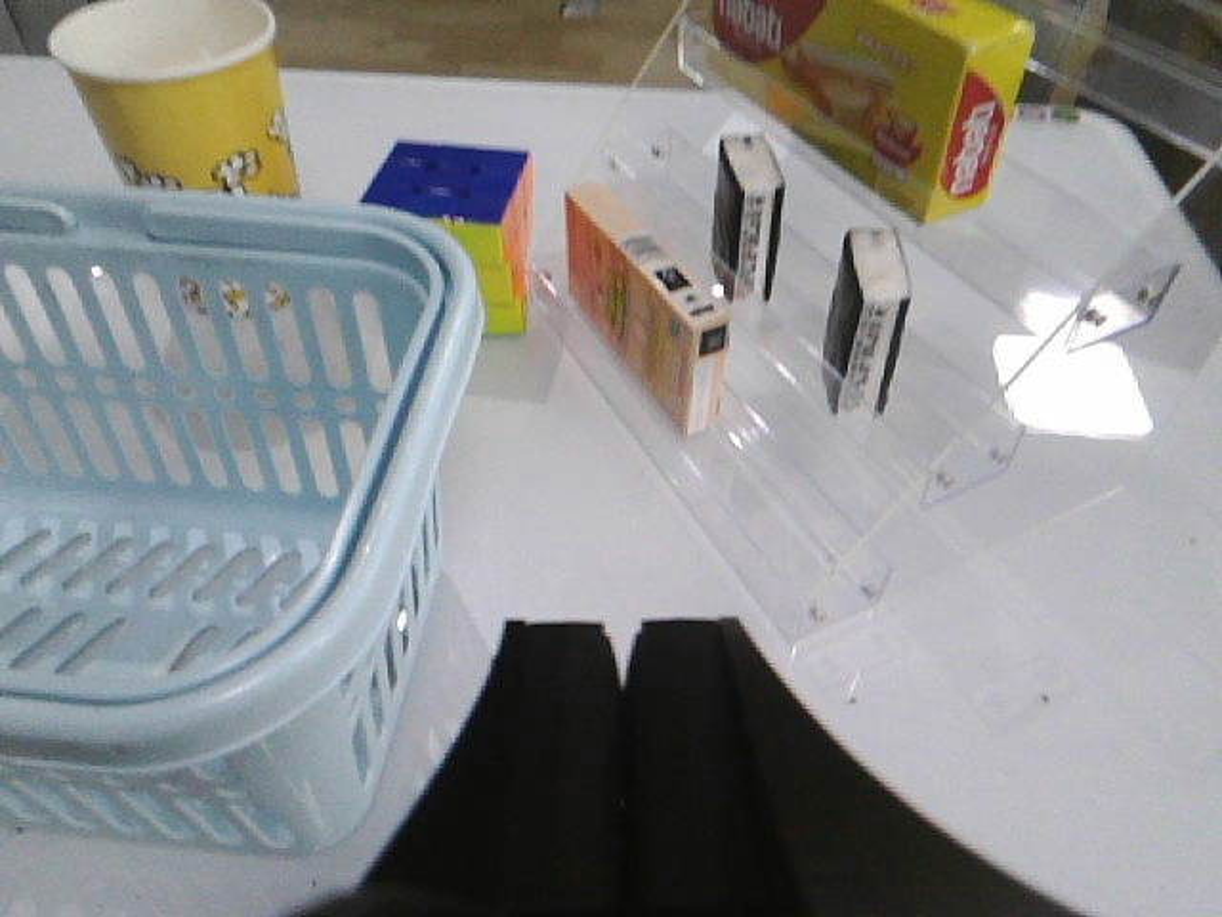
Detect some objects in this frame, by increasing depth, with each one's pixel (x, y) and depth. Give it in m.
1. black and white box: [871, 295], 0.403 m
2. yellow and red box: [915, 98], 0.416 m
3. light blue plastic basket: [224, 421], 0.448 m
4. black and white box: [749, 193], 0.465 m
5. yellow paper cup: [182, 94], 0.492 m
6. orange and white box: [648, 308], 0.523 m
7. blue and yellow box: [482, 195], 0.561 m

